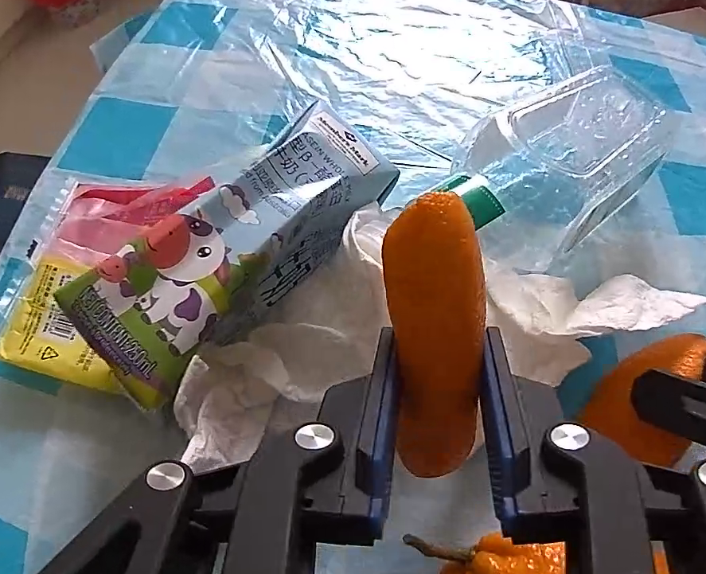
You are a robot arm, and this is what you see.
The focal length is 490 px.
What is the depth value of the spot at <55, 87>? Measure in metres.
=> 0.933
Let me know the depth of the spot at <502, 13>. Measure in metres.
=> 0.312
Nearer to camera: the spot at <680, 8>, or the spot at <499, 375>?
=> spot at <499, 375>
